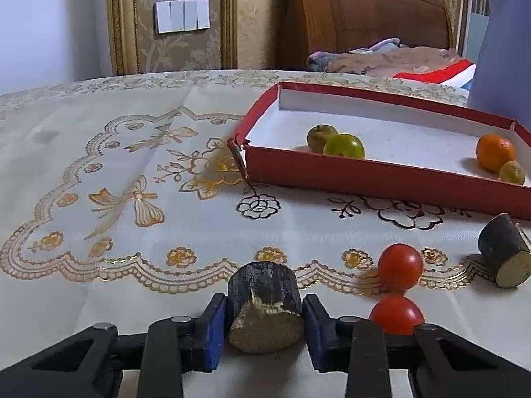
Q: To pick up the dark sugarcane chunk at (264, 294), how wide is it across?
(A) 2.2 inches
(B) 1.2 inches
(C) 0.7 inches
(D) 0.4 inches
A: (B) 1.2 inches
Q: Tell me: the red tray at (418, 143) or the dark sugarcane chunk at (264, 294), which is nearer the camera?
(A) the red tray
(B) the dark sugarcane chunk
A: (B) the dark sugarcane chunk
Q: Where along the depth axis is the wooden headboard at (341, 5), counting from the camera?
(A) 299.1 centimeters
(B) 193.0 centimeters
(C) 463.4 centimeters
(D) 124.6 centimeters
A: (D) 124.6 centimeters
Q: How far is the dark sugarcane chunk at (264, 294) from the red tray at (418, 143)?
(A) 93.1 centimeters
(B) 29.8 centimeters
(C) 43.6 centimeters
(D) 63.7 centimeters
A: (B) 29.8 centimeters
